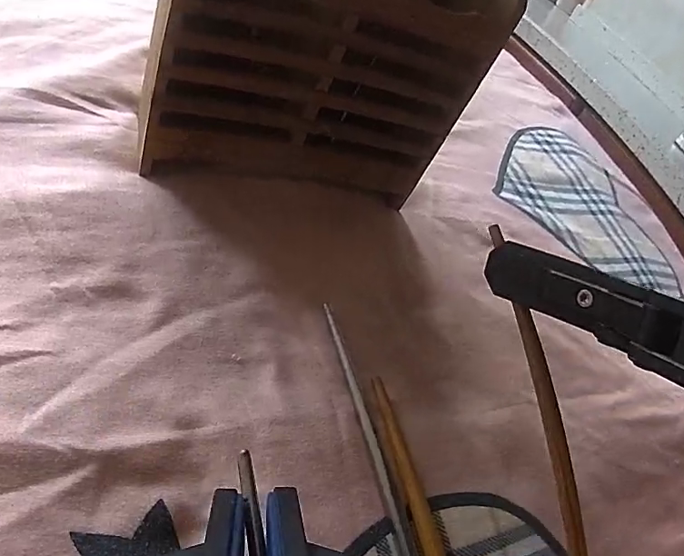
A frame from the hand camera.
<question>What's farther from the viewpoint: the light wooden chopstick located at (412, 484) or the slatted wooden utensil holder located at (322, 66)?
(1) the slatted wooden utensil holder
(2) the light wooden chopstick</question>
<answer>1</answer>
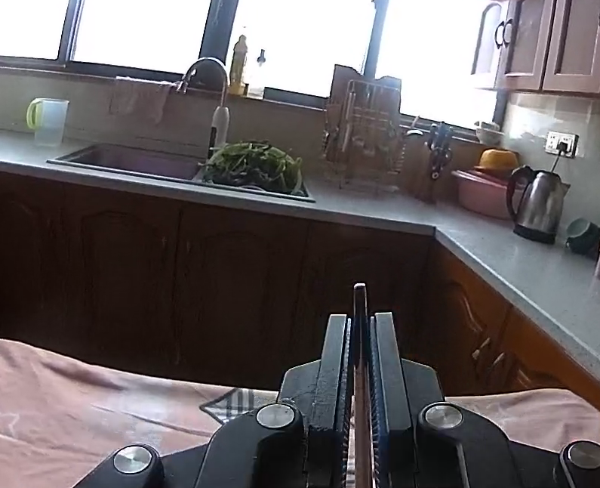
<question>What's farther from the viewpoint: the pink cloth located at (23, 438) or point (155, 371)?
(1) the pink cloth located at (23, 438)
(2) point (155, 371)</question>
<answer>2</answer>
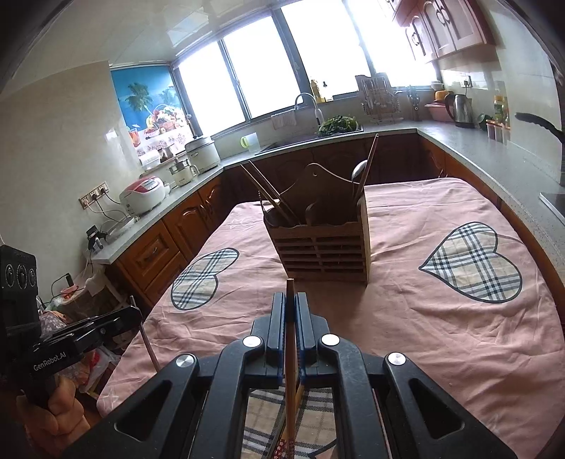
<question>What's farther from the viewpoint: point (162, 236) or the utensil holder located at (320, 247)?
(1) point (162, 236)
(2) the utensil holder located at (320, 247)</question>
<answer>1</answer>
